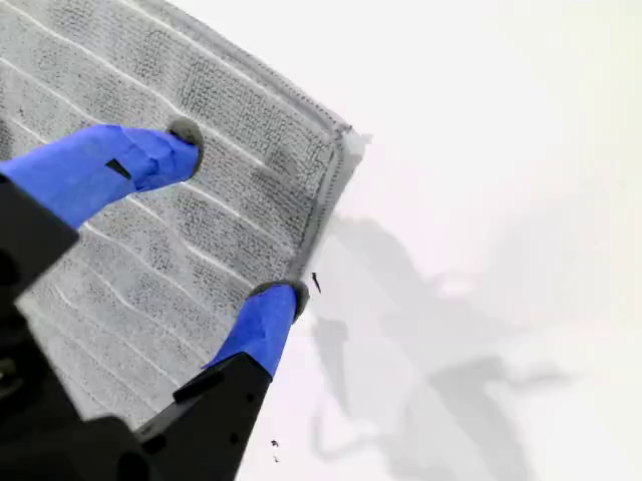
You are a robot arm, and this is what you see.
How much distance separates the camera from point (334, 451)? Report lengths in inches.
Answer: 8.2 inches
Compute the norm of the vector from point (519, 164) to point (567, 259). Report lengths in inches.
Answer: 1.3 inches
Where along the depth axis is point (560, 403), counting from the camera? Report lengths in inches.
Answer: 6.1 inches
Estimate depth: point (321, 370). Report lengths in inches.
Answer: 7.7 inches
